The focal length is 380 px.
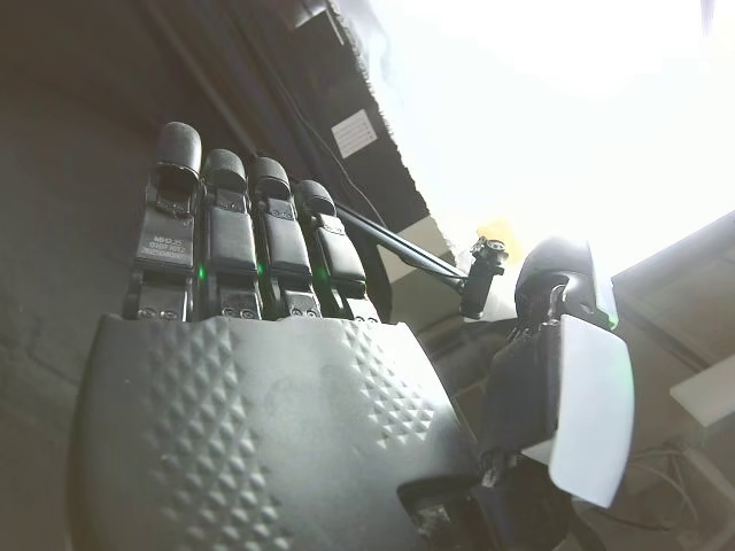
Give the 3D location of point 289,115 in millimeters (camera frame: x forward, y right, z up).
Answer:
(763, -180, 376)

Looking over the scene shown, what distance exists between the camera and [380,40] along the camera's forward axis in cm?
49.3

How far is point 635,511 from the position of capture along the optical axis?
1.575 m

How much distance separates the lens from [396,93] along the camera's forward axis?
534 mm

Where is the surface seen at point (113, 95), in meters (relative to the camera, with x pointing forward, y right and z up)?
(0.487, -0.349, 0.271)

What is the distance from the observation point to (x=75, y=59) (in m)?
0.441

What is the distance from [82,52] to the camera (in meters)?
0.448

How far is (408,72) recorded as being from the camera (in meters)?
0.521

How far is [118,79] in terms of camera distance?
1.625 ft

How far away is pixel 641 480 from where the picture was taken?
1.595 meters

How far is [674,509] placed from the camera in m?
1.538
